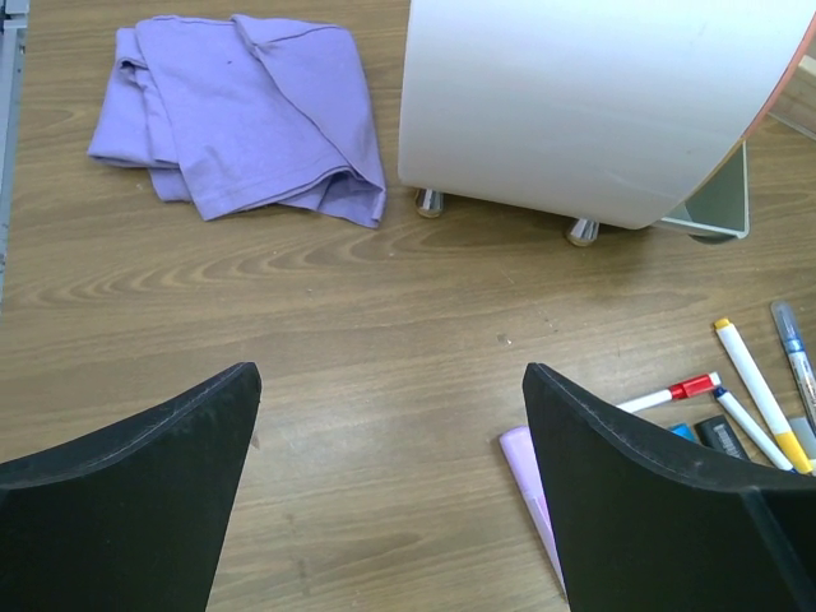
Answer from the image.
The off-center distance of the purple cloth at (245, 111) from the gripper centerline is 123 mm to the left.
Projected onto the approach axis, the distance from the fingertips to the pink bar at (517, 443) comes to 68 mm.
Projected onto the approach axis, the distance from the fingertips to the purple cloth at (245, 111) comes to 288 mm.
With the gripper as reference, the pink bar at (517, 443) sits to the right.
